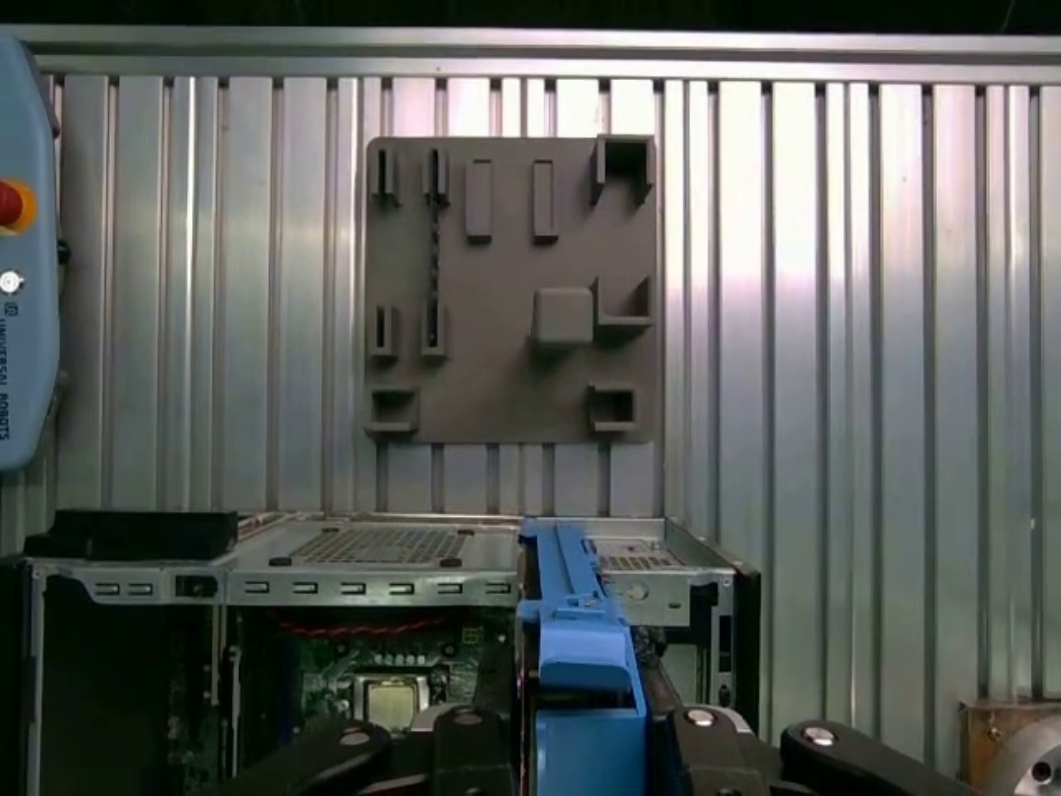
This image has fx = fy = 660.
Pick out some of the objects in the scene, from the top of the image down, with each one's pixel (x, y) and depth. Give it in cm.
- black plastic part: [630, 160]; 45.3 cm
- black plastic part: [383, 174]; 44.9 cm
- black plastic part: [479, 179]; 45.6 cm
- black plastic part: [544, 186]; 45.7 cm
- gray plastic fixture board: [513, 291]; 46.2 cm
- black plastic part: [632, 317]; 42.7 cm
- black plastic part: [562, 319]; 32.7 cm
- black plastic part: [435, 327]; 44.9 cm
- black plastic part: [383, 349]; 44.0 cm
- black plastic part: [610, 408]; 44.6 cm
- black plastic part: [395, 412]; 44.4 cm
- black plastic part: [118, 536]; 32.0 cm
- black plastic part: [746, 640]; 30.2 cm
- brown metal block: [987, 727]; 46.2 cm

